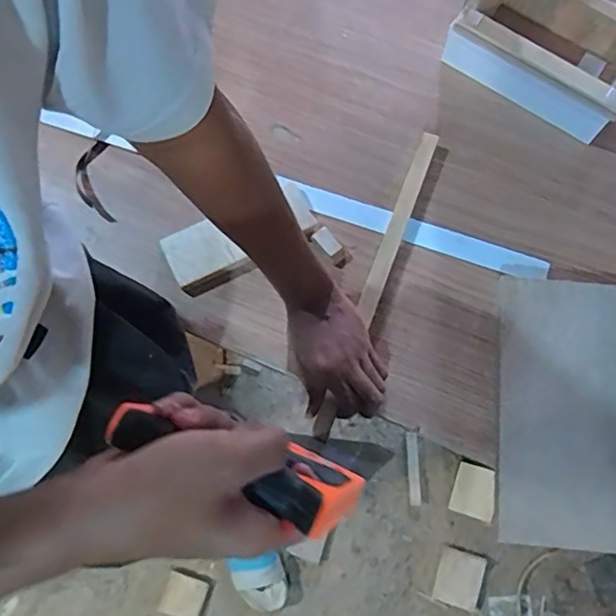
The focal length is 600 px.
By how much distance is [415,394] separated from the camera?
61.8cm

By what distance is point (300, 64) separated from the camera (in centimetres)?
70.9

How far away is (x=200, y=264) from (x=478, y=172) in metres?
0.33

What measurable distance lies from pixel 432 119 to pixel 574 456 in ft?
1.29

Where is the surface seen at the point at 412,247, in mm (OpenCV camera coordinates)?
(115, -67, 655)

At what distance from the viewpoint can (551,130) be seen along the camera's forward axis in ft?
2.25

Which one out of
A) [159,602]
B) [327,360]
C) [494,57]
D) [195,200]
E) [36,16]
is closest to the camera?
[36,16]

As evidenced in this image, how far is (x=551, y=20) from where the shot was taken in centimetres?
70.3

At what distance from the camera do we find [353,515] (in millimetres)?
1283

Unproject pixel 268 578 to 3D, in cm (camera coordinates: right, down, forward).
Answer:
(-8.2, 55.6, 123.3)

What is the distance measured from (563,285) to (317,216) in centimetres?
27.1

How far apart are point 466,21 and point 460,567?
1.06m

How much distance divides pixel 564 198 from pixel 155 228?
1.511 ft

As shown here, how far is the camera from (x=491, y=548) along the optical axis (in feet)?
4.09

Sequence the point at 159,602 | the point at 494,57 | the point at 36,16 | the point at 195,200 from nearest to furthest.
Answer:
1. the point at 36,16
2. the point at 195,200
3. the point at 494,57
4. the point at 159,602

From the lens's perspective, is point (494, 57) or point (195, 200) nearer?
point (195, 200)

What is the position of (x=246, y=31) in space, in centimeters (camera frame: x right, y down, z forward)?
(-7.4, -33.4, 71.2)

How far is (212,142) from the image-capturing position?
1.271ft

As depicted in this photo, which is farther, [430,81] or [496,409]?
[430,81]

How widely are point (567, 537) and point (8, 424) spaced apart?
1.624 ft

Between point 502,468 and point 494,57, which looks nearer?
point 502,468

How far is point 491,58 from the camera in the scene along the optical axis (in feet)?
2.14

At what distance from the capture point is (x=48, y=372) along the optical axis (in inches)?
16.21
